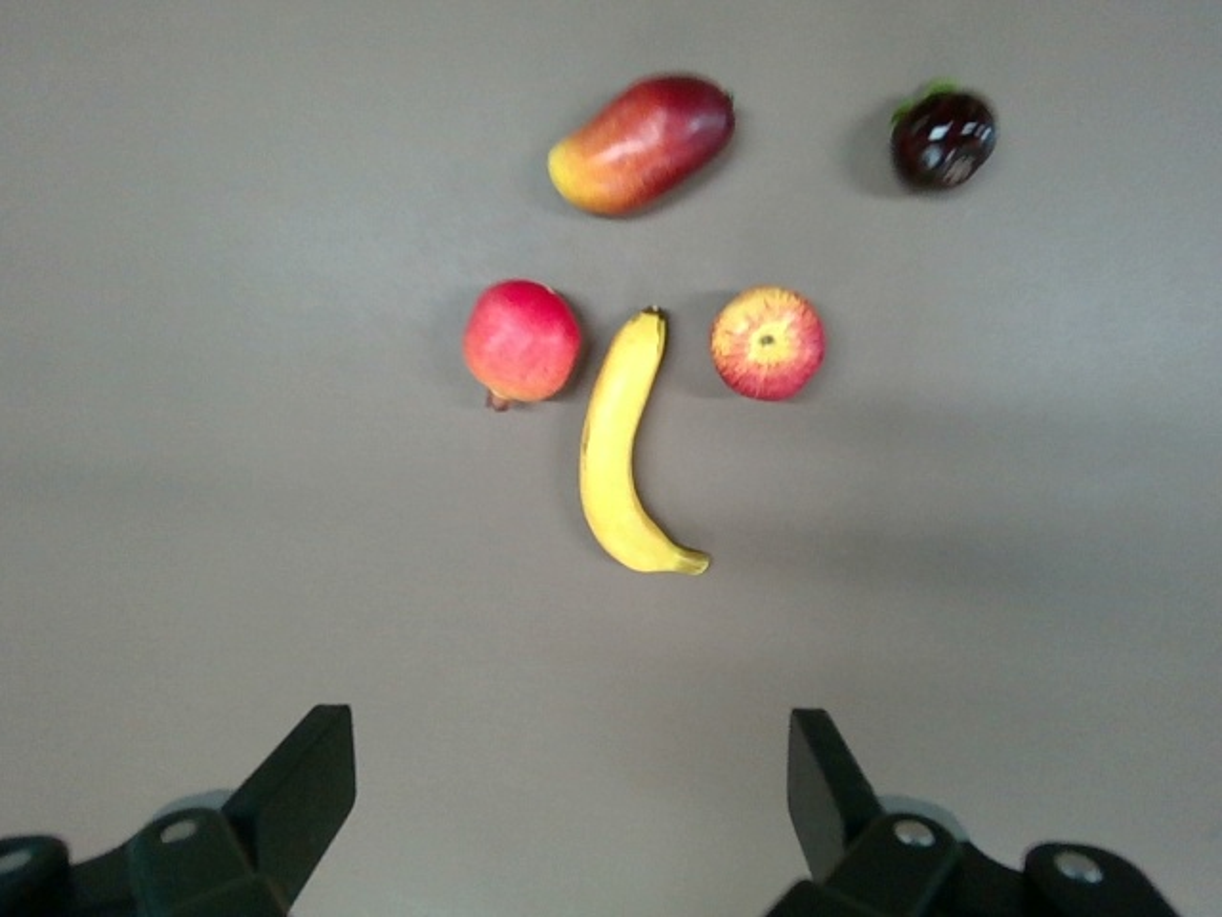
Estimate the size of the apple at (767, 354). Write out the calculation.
Actual size ~ 7.0 cm
Opposite edges: (767, 287), (767, 400)
Size in the image = 400 - 287 = 113 px
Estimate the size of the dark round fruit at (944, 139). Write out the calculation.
Actual size ~ 6.0 cm
Opposite edges: (892, 139), (995, 139)
Size in the image = 995 - 892 = 103 px
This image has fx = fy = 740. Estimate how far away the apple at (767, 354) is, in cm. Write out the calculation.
Distance = focal length * actual size / size in the image = 740 * 7.0 / 113 = 45.8 cm
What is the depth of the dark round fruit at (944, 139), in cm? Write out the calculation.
Distance = focal length * actual size / size in the image = 740 * 6.0 / 103 = 43.1 cm
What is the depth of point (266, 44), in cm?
50.8
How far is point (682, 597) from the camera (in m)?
0.558
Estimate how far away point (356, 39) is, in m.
0.504
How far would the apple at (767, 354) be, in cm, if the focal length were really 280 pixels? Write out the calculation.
Distance = focal length * actual size / size in the image = 280 * 7.0 / 113 = 17.3 cm
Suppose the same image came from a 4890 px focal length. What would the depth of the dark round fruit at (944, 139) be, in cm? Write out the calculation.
Distance = focal length * actual size / size in the image = 4890 * 6.0 / 103 = 284.9 cm
